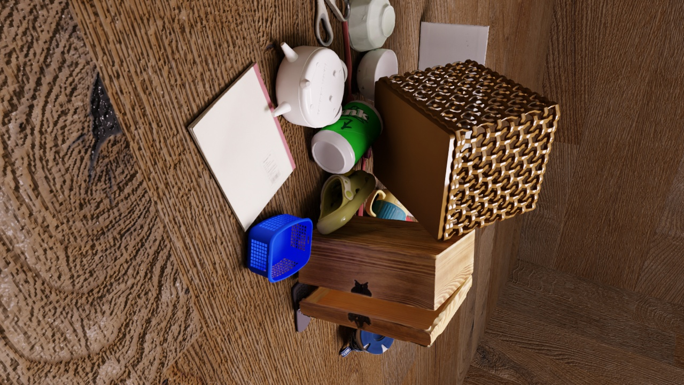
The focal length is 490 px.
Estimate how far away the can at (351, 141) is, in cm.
89.8
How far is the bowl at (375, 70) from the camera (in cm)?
97.1
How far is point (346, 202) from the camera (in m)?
0.908
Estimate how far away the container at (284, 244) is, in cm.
81.3
